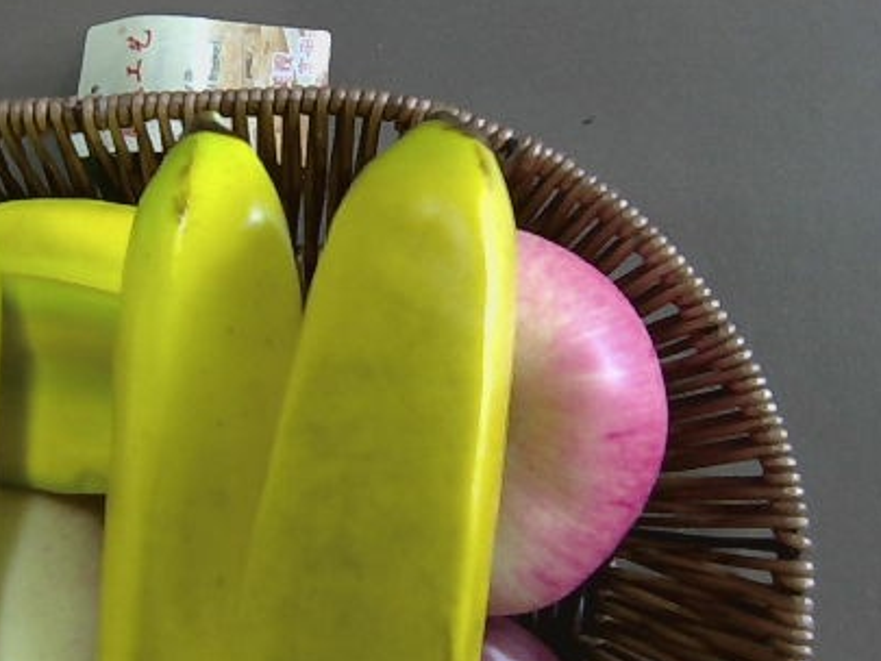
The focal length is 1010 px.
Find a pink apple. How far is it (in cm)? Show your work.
Pixel: (588, 414)
Edge pixels: (572, 587), (597, 271)
Size in the image = sqrt((597 - 572)^2 + (587 - 271)^2) = 317 px
Actual size ≈ 6.4 cm
Distance = focal length * actual size / size in the image = 1010 * 6.4 / 317 = 20.4 cm
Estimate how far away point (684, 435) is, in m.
0.237
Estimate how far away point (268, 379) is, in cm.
18.3
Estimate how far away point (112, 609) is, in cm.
18.4
